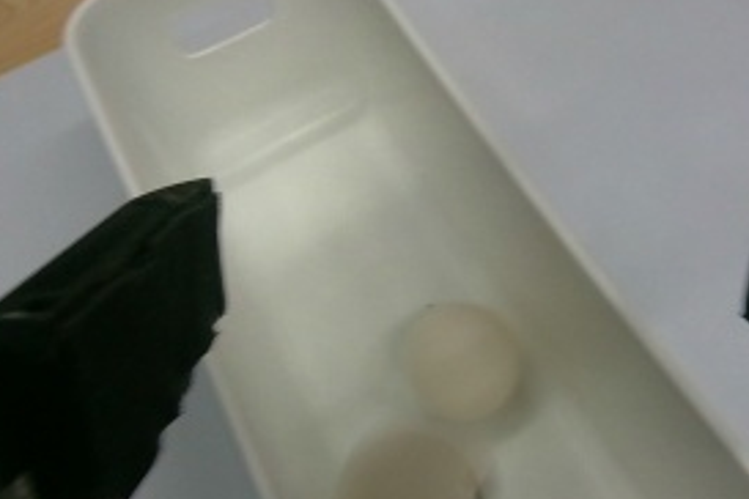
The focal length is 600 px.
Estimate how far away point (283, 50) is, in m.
0.261
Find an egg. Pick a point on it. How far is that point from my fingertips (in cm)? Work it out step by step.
Where the fingertips would meet: pixel (481, 229), depth ≈ 11.4 cm
Egg: pixel (462, 357), depth ≈ 23.0 cm
Ahead = object depth - fingertip depth = 23.0 - 11.4 = 11.6 cm
Right of the fingertips ≈ 0.2 cm
Down from the fingertips ≈ 5.7 cm
Total distance = √(ahead² + right² + down²) = √(11.6² + 0.2² + 5.7²) = 12.9 cm
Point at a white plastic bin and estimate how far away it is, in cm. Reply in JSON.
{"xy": [262, 75], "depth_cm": 26.4}
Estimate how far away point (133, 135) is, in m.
0.209
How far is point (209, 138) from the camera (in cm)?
27.2
